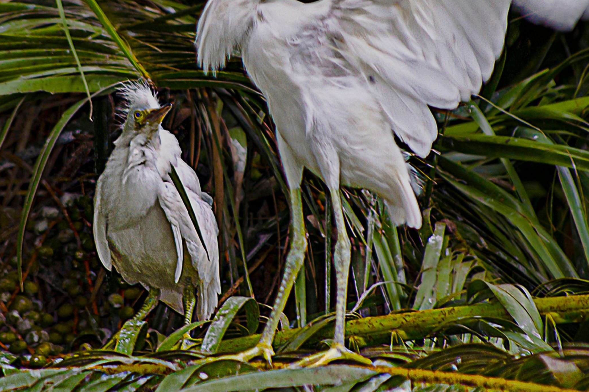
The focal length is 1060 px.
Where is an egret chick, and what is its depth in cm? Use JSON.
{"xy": [156, 215], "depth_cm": 110.8}
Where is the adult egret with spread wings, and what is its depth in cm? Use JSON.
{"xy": [395, 16], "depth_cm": 100.1}
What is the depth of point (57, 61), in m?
1.201
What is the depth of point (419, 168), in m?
1.139
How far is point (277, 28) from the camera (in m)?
1.021
